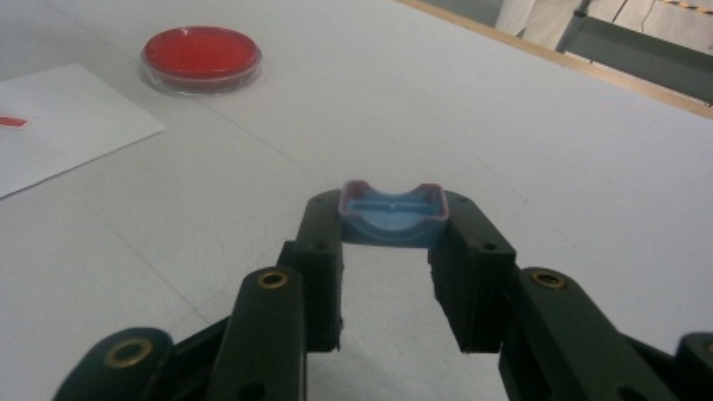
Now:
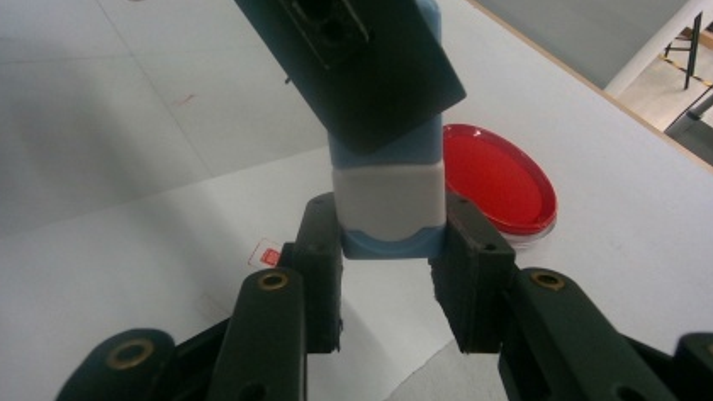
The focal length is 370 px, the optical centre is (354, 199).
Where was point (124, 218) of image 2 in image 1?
out of view
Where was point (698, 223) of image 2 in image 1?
[427, 58]
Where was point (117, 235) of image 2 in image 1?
out of view
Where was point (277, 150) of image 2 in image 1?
[27, 71]
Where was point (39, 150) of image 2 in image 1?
out of view
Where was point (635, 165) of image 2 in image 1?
[385, 33]
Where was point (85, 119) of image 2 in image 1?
out of view
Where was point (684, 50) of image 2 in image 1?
out of view
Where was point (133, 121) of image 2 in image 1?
out of view
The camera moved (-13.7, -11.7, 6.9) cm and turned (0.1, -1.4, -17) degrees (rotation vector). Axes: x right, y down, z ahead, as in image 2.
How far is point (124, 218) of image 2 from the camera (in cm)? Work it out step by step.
Same point in image 1: out of view, so can't triangulate
Estimated depth ≈ 12.9 cm
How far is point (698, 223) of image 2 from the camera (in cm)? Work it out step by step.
Same point in image 1: (427, 58)
Lens distortion: small
Without the rotation = (427, 58) rotated by (-0.1, 1.4, 17) degrees = (475, 87)
Parallax in x = 475 - 698 = -223 px
Pixels from centre = 475 - 354 = 121 px
Depth = (focal length · move right - pixels from centre · move ahead) / parallax = (370 · (-13.7) - 121 · 6.9) / (-223) = (-5069 - 834.9) / (-223) = -5903.9 / (-223) = 26.5 cm
